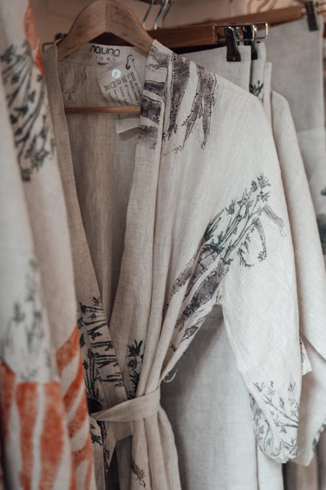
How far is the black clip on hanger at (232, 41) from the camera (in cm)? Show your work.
Opposite edges: (231, 25), (234, 62)
True size ≈ 5.2 cm
Apparent size = √((234 - 231)² + (62 - 25)²) = 37 px
Focal length ≈ 470 px
Depth = focal length × true size / apparent size = 470 × 5.2 / 37 = 66.1 cm
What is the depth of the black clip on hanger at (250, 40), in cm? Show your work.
Opposite edges: (251, 24), (252, 60)
True size ≈ 5.3 cm
Apparent size = √((252 - 251)² + (60 - 24)²) = 36 px
Depth = focal length × true size / apparent size = 470 × 5.3 / 36 = 69.2 cm
